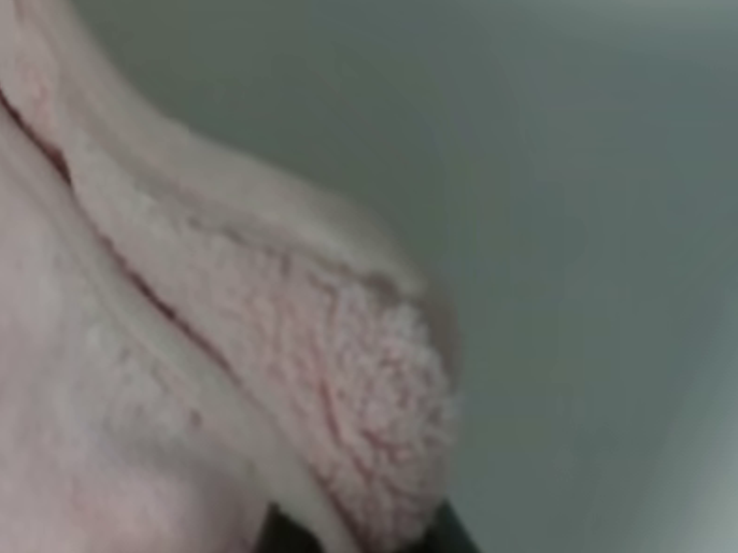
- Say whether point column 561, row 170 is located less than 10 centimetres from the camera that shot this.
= no
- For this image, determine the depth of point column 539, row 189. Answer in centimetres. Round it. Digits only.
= 29
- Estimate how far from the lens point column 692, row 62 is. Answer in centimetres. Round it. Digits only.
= 29
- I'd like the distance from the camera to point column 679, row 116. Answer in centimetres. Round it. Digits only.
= 29
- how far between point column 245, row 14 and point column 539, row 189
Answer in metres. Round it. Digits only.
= 0.09
